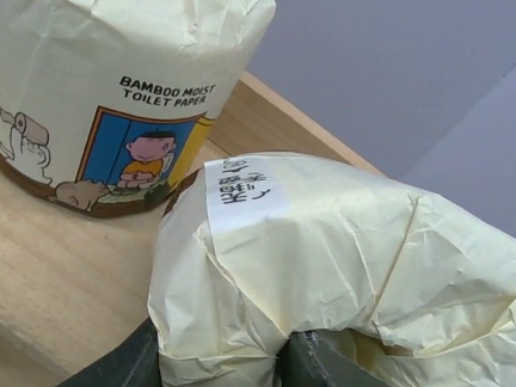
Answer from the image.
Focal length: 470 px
1. If the cream-wrapped roll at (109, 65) were pushed directly away from the centre of the photo, which way would it move in the image, left or right?
Left.
2. Which edge of the cream-wrapped roll, left or right as the camera sees it, should a person grab to hold it at the end nearest the gripper?
Right.
